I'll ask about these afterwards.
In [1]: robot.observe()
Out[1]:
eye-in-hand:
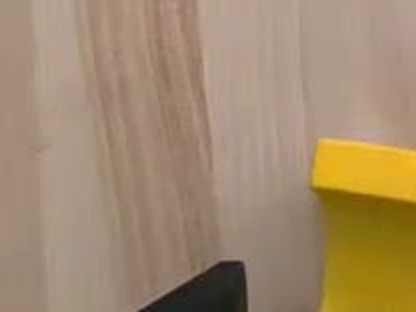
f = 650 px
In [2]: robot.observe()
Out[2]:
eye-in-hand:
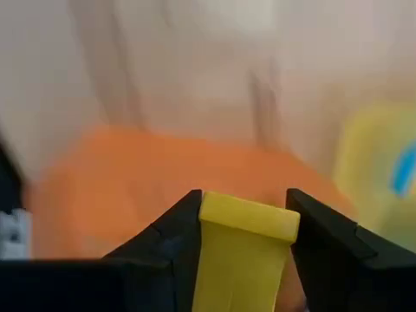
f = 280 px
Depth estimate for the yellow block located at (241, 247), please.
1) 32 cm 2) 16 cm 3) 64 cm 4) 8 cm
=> 4
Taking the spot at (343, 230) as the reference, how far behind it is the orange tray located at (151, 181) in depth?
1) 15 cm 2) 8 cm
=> 1
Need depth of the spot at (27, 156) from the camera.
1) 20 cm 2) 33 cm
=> 1
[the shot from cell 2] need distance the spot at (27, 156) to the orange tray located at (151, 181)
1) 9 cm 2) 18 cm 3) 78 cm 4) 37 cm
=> 1
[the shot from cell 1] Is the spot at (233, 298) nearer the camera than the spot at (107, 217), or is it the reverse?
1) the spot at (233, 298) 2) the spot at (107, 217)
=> 1
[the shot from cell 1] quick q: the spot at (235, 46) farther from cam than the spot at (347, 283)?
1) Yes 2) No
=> 1
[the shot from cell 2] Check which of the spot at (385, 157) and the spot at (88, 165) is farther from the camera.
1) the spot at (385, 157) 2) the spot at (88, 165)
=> 1
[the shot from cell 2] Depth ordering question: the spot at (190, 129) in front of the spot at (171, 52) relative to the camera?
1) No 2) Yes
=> 1
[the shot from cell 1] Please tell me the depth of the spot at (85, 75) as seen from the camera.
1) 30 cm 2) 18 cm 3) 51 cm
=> 2
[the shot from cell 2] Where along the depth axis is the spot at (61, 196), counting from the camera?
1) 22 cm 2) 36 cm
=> 1
